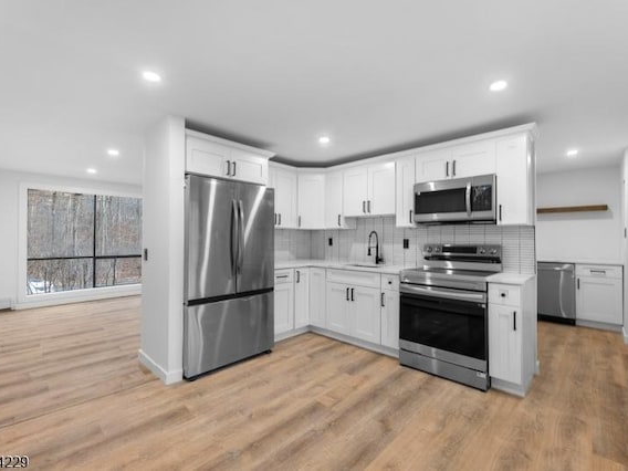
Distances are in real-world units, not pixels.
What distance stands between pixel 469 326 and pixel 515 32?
225 centimetres

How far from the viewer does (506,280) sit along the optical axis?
8.97 ft

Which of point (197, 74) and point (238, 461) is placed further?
point (197, 74)

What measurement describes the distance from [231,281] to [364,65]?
2285mm

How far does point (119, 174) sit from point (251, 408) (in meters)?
5.33

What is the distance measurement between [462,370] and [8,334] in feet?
18.4

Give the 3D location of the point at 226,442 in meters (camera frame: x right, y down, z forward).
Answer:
(-0.56, 1.34, 2.11)

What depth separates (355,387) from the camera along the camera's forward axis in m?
2.85

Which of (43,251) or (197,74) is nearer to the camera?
(197,74)

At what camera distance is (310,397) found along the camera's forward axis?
2670 mm

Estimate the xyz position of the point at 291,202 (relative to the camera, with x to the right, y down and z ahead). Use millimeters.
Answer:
(-319, -470, 4667)

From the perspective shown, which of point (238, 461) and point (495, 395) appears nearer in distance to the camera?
point (238, 461)

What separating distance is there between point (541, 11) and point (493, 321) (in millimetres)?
2252

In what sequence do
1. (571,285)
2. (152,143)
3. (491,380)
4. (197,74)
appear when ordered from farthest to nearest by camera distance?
(571,285) > (152,143) > (491,380) > (197,74)

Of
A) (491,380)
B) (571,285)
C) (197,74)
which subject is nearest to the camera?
(197,74)

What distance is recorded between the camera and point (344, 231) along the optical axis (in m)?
4.83

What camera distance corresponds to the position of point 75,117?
10.4 feet

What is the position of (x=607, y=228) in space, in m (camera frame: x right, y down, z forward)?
(4.56, -0.11, 4.89)

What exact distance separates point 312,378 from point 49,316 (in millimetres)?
4924

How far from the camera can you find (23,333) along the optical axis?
4.48 metres

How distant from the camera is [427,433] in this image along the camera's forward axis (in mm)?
2162

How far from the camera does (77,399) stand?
8.80 ft

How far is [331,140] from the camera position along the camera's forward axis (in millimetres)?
3749
